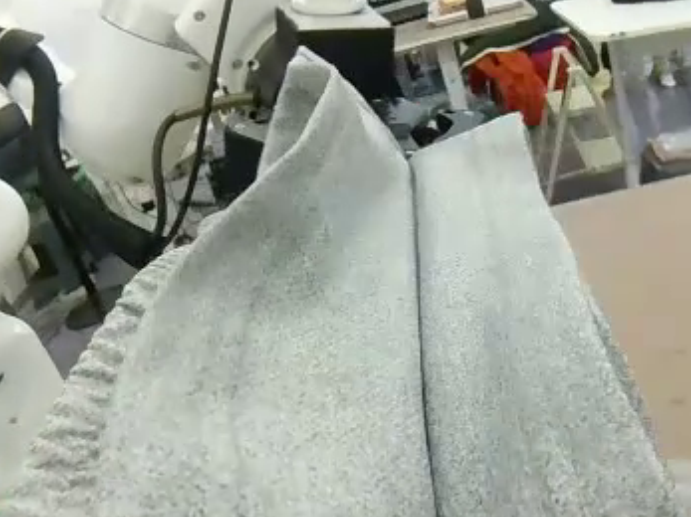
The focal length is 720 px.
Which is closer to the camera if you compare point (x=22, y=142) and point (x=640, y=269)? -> Point (x=640, y=269)
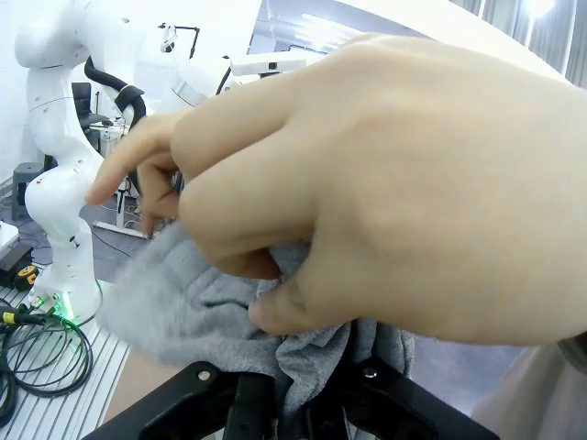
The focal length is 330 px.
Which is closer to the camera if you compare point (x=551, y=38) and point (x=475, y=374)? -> Point (x=475, y=374)
